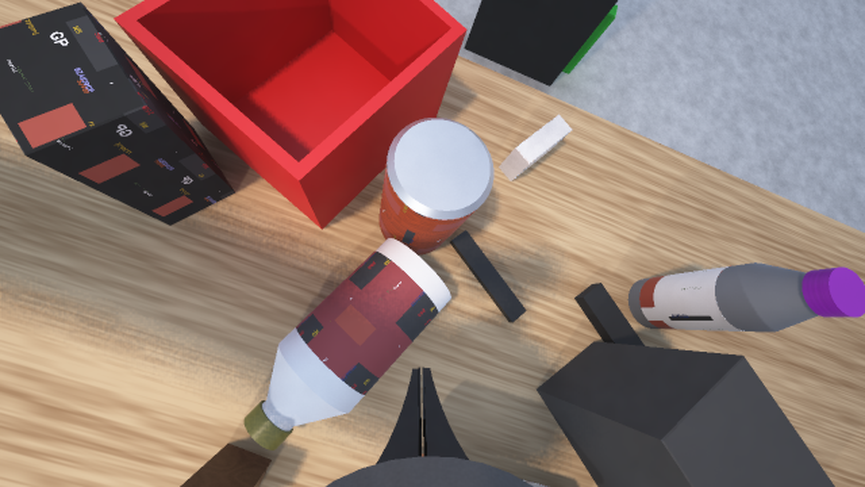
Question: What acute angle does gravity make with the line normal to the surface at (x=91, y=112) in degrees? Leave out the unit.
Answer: 0

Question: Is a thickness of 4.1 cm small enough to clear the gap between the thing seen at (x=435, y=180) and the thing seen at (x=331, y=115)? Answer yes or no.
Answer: no

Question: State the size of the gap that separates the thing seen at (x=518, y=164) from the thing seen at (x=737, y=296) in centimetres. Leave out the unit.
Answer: 16.0

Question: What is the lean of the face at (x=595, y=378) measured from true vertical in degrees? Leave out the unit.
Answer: 0

